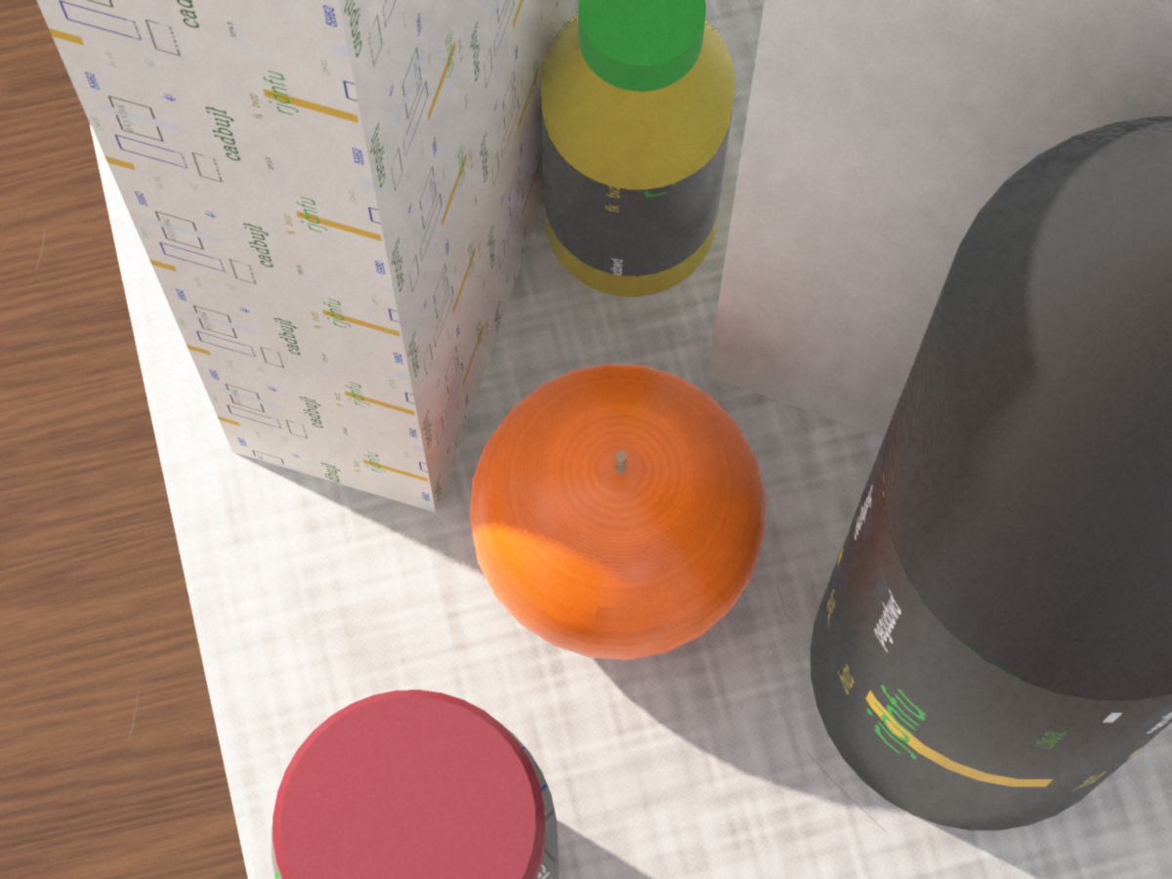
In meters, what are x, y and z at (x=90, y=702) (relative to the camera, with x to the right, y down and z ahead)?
(-0.300, 0.159, 1.420)

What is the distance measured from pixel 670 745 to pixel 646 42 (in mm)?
185

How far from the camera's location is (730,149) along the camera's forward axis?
26.31 inches

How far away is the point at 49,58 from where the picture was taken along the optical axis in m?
1.561

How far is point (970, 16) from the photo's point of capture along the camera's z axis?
43.0 centimetres

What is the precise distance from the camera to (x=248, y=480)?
636 millimetres

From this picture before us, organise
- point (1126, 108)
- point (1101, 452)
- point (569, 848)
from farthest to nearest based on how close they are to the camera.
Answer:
point (569, 848) > point (1126, 108) > point (1101, 452)

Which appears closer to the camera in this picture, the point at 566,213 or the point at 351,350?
the point at 351,350

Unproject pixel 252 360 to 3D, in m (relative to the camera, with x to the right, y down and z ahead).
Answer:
(-0.079, -0.019, 0.557)

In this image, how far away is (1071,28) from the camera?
16.59 inches

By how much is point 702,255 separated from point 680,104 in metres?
0.093

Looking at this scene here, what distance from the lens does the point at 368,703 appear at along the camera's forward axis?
509 millimetres

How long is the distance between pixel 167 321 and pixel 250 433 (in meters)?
0.055

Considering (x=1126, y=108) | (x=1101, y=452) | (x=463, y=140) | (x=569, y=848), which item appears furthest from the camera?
(x=569, y=848)

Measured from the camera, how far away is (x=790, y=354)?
610 mm

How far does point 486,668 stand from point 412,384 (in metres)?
0.109

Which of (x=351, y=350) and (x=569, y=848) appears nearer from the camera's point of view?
(x=351, y=350)

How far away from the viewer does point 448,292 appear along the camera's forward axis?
55.1 centimetres

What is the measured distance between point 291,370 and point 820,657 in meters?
0.153

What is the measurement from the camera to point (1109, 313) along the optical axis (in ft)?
1.192

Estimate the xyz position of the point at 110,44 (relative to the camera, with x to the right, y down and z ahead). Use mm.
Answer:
(-84, -70, 413)

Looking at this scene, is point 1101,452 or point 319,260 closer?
point 1101,452

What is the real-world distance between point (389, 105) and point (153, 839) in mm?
1033
